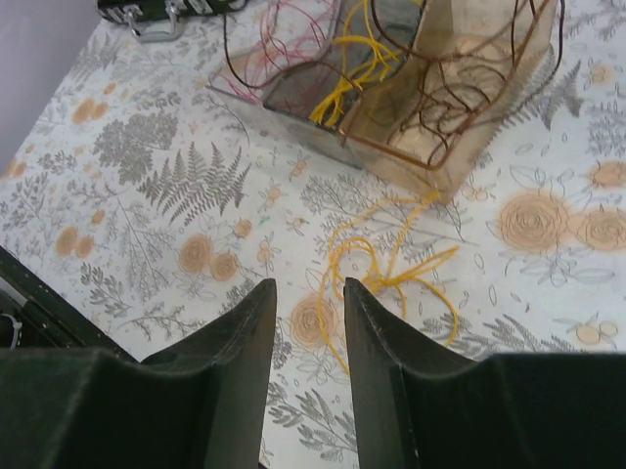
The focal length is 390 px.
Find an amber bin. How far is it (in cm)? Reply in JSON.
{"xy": [418, 129], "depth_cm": 31.7}
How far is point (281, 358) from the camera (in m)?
0.301
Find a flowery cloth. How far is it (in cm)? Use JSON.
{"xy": [151, 207], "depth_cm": 42.8}
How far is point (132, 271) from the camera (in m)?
0.405
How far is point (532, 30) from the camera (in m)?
0.239
